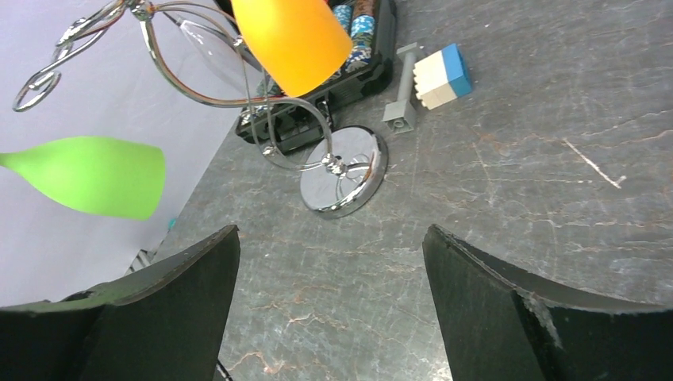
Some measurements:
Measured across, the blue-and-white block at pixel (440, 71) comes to 6.6 centimetres.
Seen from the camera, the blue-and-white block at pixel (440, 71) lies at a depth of 43.2 centimetres.
